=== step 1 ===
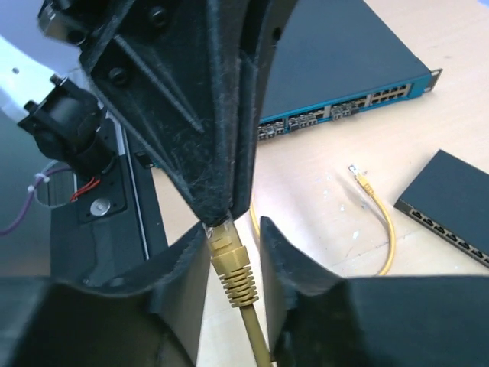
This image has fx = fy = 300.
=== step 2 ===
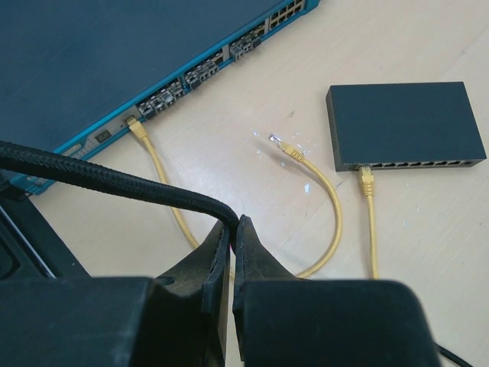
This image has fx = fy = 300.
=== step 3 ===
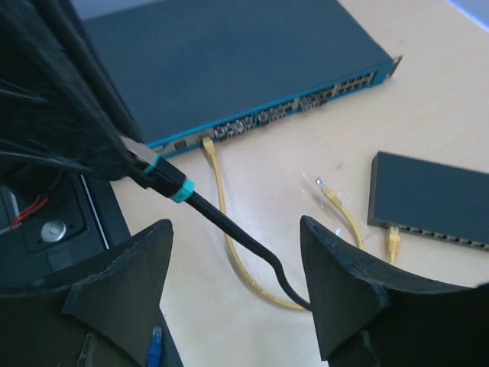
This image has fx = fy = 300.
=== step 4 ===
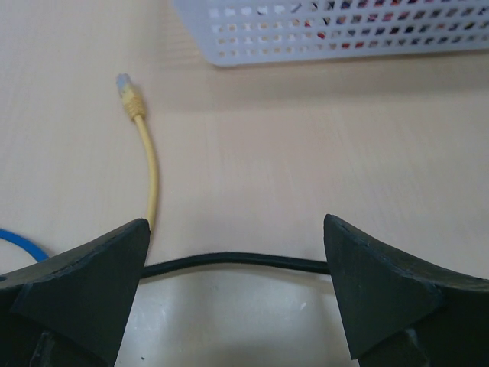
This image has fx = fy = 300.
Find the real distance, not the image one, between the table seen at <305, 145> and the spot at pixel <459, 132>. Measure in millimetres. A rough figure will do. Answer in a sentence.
The spot at pixel <459, 132> lies at a distance from the table seen at <305, 145> of about 113 mm.
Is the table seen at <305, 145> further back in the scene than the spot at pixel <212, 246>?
Yes
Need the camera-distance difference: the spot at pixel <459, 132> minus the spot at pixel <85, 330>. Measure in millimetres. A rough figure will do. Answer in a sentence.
The range offset of the spot at pixel <459, 132> beyond the spot at pixel <85, 330> is 129 mm.
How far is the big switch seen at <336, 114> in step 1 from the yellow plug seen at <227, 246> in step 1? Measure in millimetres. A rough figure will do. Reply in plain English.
Straight-line distance, the big switch seen at <336, 114> in step 1 to the yellow plug seen at <227, 246> in step 1: 395 mm.
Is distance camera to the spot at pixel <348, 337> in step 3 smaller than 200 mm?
Yes
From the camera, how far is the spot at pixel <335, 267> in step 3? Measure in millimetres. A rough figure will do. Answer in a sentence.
The distance between the lens and the spot at pixel <335, 267> in step 3 is 89 mm.
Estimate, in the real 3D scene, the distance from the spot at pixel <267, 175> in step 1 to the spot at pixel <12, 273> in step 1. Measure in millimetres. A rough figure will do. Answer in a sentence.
The distance from the spot at pixel <267, 175> in step 1 to the spot at pixel <12, 273> in step 1 is 376 mm.
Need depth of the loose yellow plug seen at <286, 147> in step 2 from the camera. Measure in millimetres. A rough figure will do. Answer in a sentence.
From the lens, the loose yellow plug seen at <286, 147> in step 2 is about 316 mm away.
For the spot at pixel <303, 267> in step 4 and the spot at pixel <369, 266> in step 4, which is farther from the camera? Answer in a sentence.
Comparing how far the spot at pixel <303, 267> in step 4 and the spot at pixel <369, 266> in step 4 are from the camera, the farther is the spot at pixel <303, 267> in step 4.
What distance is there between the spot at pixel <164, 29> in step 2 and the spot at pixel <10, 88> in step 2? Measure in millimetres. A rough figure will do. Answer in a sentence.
Measured point to point, the spot at pixel <164, 29> in step 2 and the spot at pixel <10, 88> in step 2 are 183 mm apart.
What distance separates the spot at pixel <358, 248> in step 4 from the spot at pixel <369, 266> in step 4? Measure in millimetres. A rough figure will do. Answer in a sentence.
The 3D distance between the spot at pixel <358, 248> in step 4 and the spot at pixel <369, 266> in step 4 comes to 11 mm.
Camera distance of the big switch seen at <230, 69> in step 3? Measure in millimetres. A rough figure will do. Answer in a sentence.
The estimated depth of the big switch seen at <230, 69> in step 3 from the camera is 440 mm.
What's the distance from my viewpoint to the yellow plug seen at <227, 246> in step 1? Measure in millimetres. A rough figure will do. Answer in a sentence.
The z-distance from the camera to the yellow plug seen at <227, 246> in step 1 is 121 mm.
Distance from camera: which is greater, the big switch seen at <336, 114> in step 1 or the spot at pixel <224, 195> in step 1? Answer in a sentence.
When the big switch seen at <336, 114> in step 1 and the spot at pixel <224, 195> in step 1 are compared by camera distance, the farther is the big switch seen at <336, 114> in step 1.
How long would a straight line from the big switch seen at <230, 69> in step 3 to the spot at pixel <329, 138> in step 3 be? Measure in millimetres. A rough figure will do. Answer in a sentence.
The big switch seen at <230, 69> in step 3 and the spot at pixel <329, 138> in step 3 sit about 177 mm from each other.
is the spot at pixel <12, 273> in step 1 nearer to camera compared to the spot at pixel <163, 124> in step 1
No
